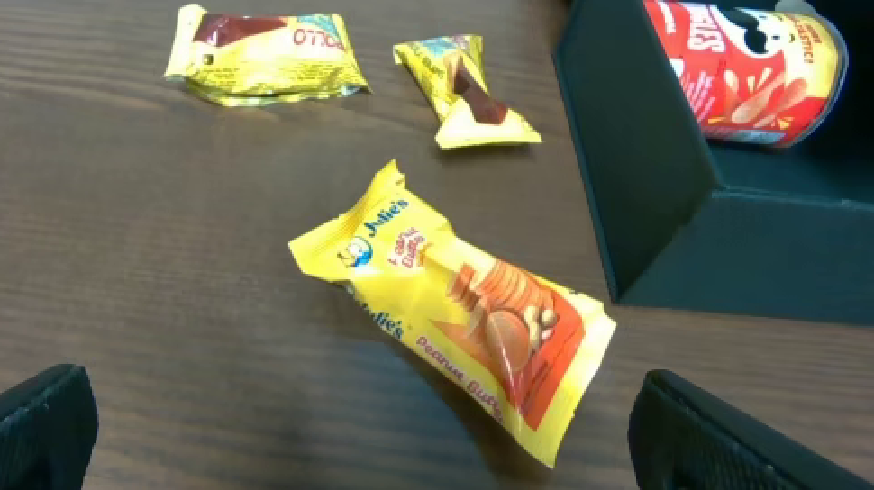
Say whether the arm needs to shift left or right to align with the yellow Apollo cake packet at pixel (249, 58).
left
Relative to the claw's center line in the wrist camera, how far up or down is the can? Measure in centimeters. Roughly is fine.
up: 1
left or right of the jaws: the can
right
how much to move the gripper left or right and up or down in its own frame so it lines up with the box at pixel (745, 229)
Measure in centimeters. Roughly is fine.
right: 14, then down: 3
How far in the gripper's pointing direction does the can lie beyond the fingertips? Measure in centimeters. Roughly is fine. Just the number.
20
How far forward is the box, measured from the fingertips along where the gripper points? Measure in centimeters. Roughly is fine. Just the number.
11
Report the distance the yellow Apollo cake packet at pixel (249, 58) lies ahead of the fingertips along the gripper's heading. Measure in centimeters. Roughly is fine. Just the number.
23
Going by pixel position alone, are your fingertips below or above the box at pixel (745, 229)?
below
